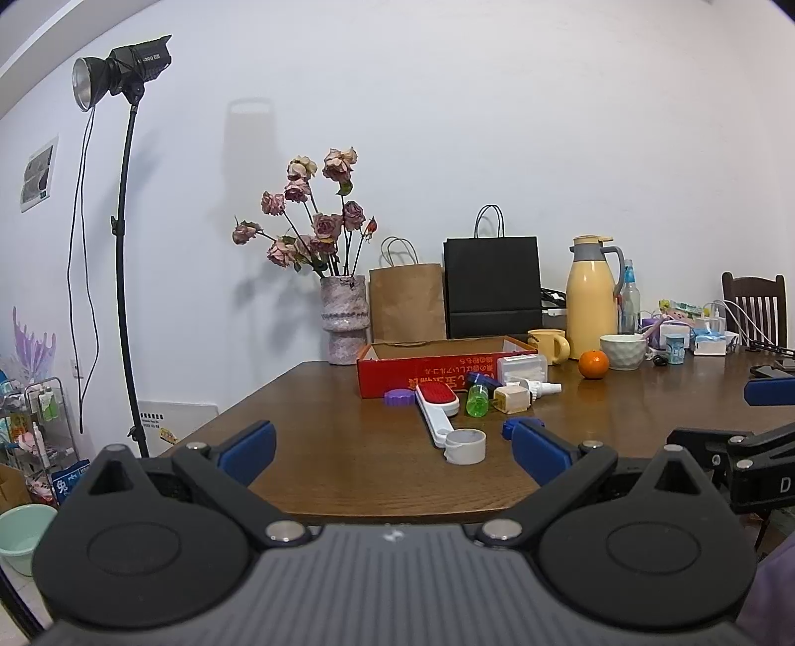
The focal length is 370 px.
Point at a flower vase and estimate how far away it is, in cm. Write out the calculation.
Pixel: (343, 294)
Endpoints: (321, 321), (369, 319)
Size in the image = sqrt((369 - 321)**2 + (321 - 319)**2) = 48 px
Real size ~ 12.7 cm
Distance from the camera = focal length * real size / size in the image = 370 * 12.7 / 48 = 97.9 cm
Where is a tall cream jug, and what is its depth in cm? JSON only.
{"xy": [592, 290], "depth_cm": 80.2}
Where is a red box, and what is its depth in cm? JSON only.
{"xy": [385, 366], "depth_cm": 64.4}
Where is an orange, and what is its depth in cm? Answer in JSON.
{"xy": [595, 364], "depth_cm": 64.2}
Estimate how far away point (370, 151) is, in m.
1.04
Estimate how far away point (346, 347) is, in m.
0.99
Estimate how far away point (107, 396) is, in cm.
119.5
